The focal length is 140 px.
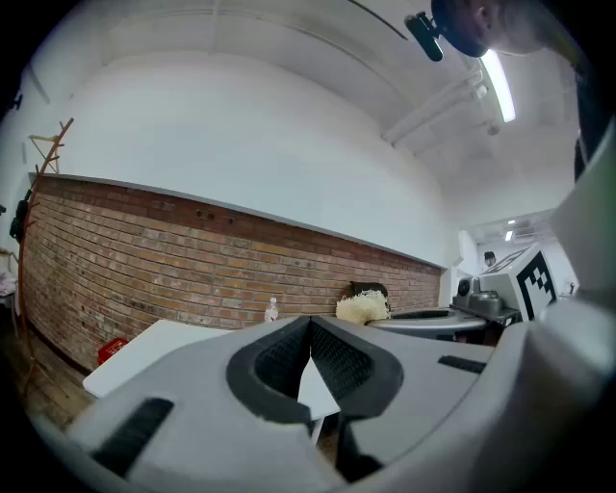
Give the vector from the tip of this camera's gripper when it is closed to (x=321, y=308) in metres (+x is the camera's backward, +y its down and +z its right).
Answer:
(-0.845, 0.386, 0.093)

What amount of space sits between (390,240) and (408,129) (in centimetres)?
130.7

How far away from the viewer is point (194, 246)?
0.682 metres

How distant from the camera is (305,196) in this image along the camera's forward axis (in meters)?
0.843

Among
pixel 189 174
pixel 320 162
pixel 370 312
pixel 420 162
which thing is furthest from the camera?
pixel 420 162

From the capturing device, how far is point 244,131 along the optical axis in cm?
72.0

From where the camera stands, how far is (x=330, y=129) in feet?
3.337

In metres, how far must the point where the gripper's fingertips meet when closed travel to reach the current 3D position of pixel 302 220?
0.736

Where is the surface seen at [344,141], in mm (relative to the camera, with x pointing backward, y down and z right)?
(-1061, -883, 311)

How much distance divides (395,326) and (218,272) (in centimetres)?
84.2

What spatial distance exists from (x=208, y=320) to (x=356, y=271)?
1.067 meters

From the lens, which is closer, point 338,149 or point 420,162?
point 338,149

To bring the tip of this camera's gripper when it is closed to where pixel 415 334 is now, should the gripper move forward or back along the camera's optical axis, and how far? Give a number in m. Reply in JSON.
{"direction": "back", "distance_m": 0.024}

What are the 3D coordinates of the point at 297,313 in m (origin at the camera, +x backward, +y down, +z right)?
(-0.881, 0.439, -0.061)

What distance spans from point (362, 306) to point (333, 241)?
0.949m

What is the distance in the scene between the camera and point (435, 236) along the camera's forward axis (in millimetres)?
1623

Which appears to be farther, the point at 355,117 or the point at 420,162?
the point at 420,162

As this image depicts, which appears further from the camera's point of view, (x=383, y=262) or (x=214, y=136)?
(x=383, y=262)

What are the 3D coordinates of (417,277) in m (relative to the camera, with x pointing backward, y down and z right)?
(-1.541, 0.409, 1.369)

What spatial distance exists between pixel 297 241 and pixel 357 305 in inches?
32.52

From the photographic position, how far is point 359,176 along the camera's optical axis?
1.070 m

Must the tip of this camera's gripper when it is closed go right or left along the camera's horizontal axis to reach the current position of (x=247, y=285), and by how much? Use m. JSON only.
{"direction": "left", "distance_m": 0.347}

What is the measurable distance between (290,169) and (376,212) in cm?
75.1

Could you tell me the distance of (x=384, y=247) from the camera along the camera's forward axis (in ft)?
3.693

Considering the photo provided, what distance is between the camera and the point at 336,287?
102.5 centimetres

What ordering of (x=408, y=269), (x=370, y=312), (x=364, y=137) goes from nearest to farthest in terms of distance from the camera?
(x=370, y=312)
(x=364, y=137)
(x=408, y=269)

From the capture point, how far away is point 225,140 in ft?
2.191
